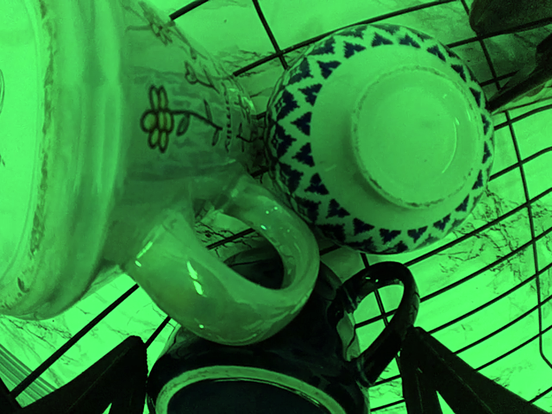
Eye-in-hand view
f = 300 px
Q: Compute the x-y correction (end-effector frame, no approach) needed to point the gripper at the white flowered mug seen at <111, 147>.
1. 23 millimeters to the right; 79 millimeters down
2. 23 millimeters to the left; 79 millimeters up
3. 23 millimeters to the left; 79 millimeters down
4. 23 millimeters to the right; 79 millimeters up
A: 2
